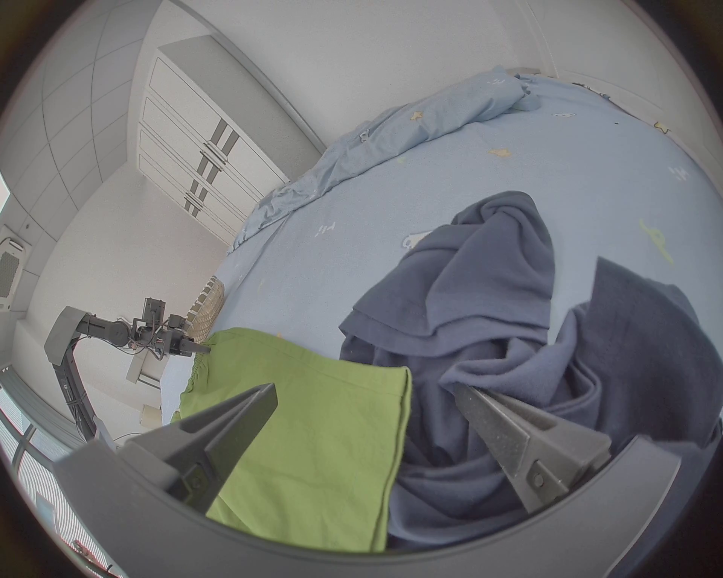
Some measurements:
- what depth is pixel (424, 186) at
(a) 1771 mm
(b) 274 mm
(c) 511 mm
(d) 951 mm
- b
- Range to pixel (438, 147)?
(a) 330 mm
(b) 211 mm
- a
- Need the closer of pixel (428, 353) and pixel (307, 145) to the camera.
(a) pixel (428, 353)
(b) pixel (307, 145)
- a
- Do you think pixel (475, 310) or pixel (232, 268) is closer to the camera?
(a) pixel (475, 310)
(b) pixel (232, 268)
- a
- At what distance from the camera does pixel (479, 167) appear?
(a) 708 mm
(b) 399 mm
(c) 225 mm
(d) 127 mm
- c
